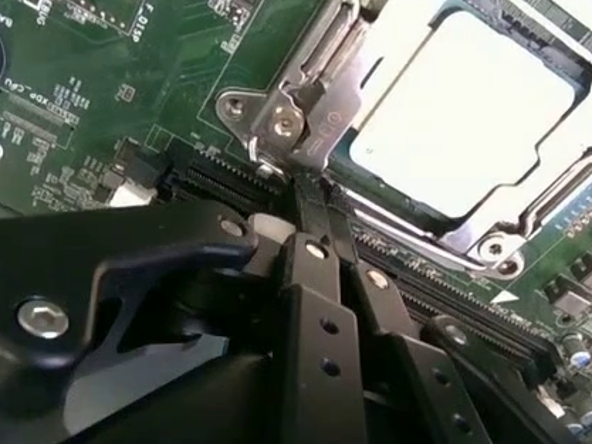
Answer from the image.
Work out how much farther the long black connector at (430, 295) lies from the camera than the silver hinge bracket at (281, 118) does. A rough figure will do.
3 centimetres
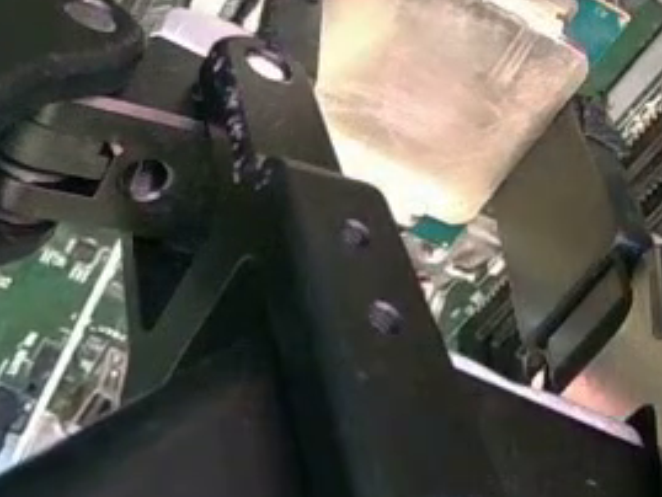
Work out how much farther the cpu at (429, 104) lies from the camera than the spot at pixel (365, 382) does. A rough figure will do.
8 centimetres
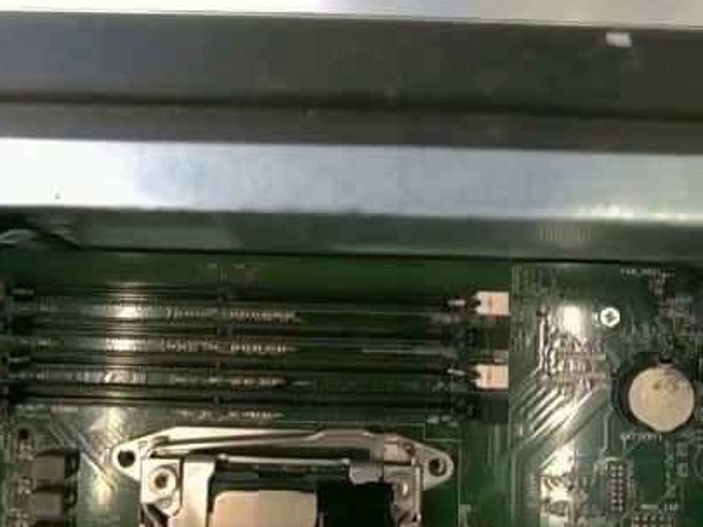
Work out how much farther the coin battery at (653, 390) lies from the camera than the metal case wall at (315, 172) does. A rough figure will do.
15 centimetres
